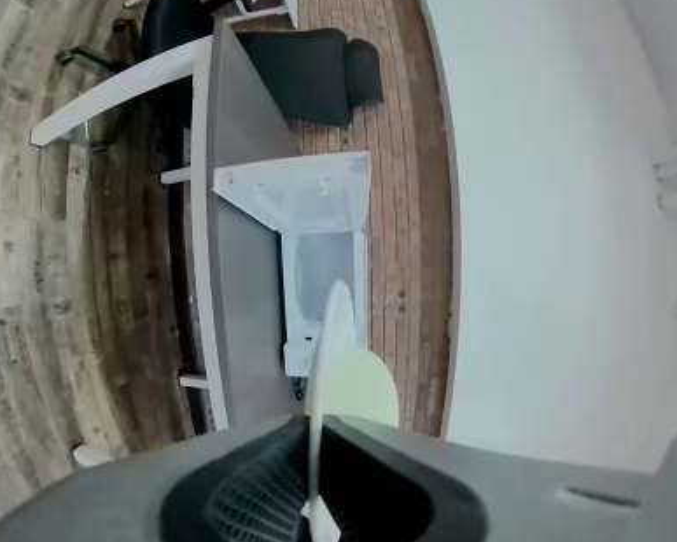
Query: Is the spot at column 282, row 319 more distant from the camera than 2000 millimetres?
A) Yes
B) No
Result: B
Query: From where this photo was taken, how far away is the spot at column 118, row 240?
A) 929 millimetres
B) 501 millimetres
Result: A
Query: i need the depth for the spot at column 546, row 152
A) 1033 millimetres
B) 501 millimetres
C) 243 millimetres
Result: A
